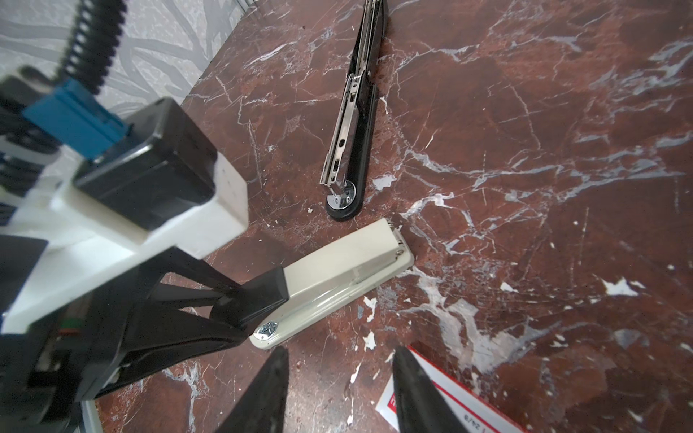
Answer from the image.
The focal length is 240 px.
> After applying np.flipud to the image, which would appear lower, the black stapler at (356, 123) or the cream stapler at (345, 270)?
The black stapler.
> Making a collage where they overlap and the real depth order is kept, which of the cream stapler at (345, 270) or the black stapler at (356, 123) goes in front?
The cream stapler.
> Which of the cream stapler at (345, 270) or the black stapler at (356, 123) has the larger y coordinate if y increases downward in the image?
The cream stapler.
